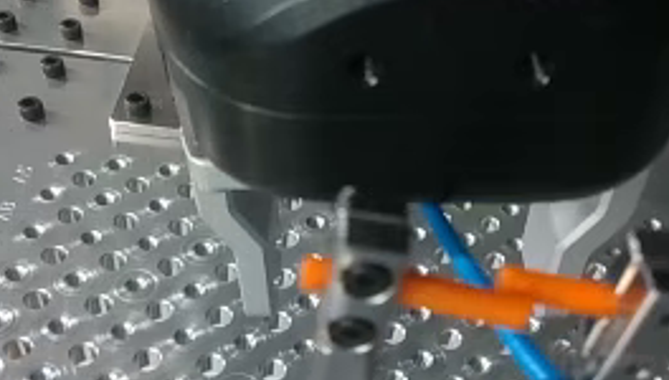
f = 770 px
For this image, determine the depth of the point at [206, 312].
About 26.1 cm.

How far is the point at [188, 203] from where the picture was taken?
About 29.9 cm.

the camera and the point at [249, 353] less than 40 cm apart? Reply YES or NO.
YES.

